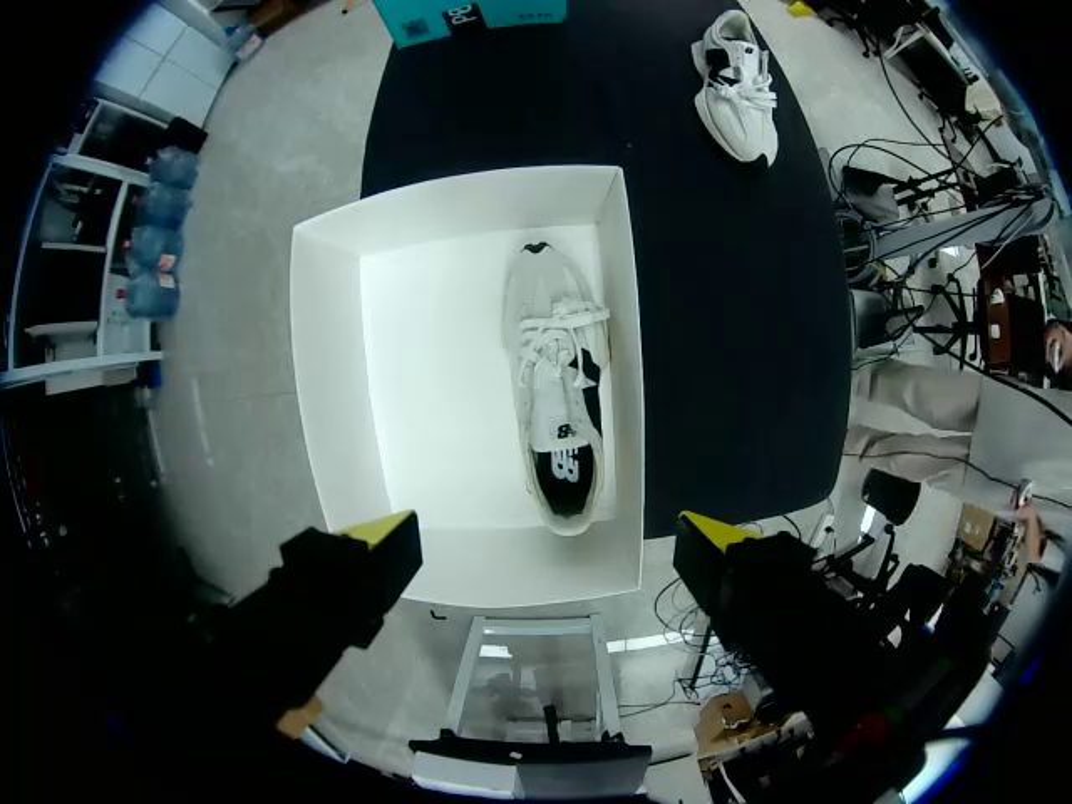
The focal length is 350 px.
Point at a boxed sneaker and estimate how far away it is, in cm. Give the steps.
Position in the image: (561, 394)
Endpoints: (513, 388), (598, 388)
Span in pixels = 598 - 513 = 85 px
Physical span ≈ 8.4 cm
Distance = focal length · physical span / span in pixels = 350 · 8.4 / 85 = 34.6 cm
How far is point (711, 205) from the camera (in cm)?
36.9
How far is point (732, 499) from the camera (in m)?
0.420
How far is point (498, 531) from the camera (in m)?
0.422
